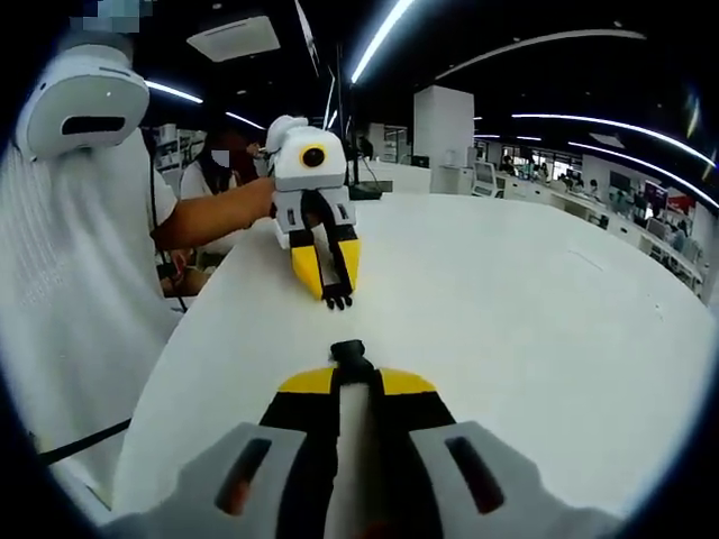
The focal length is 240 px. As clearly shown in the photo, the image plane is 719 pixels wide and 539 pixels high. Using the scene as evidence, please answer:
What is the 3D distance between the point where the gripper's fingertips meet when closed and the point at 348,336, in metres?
0.04

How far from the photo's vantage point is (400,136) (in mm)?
5252

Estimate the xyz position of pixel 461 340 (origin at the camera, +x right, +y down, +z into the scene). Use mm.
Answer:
(73, 53, 152)

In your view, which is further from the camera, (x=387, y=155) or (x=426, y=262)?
(x=387, y=155)

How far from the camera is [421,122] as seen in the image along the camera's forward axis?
4280 millimetres

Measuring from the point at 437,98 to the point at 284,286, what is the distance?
5067mm

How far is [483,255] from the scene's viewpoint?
11.08 inches

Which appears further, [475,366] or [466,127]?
[466,127]

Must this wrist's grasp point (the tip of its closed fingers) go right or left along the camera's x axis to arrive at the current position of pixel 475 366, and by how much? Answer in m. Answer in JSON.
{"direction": "right", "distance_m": 0.064}

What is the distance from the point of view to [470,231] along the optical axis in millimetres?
369

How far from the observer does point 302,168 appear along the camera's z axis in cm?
21.6

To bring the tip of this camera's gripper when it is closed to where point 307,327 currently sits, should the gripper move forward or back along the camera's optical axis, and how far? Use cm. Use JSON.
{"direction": "forward", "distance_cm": 4.3}

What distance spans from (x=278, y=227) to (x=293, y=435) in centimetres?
19.4

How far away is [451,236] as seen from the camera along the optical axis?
13.63 inches

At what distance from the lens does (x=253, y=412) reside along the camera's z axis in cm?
10.2

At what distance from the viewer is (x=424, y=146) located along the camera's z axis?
439.5cm

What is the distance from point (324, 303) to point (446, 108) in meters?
5.08

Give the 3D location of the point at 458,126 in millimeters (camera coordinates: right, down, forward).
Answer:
(2018, -2850, 3840)

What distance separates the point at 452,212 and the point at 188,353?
1.710 ft

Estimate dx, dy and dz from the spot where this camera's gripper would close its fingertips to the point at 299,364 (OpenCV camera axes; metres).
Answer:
(-0.049, 0.007, 0.010)

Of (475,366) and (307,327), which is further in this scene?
(307,327)

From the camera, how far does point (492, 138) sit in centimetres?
458.0

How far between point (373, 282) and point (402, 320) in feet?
0.20

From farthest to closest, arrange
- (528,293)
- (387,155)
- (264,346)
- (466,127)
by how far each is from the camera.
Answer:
(387,155) → (466,127) → (528,293) → (264,346)

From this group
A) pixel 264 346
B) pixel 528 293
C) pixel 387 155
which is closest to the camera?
pixel 264 346

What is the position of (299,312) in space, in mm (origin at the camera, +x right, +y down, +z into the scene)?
(-49, 37, 186)

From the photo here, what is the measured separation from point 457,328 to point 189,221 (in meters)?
0.40
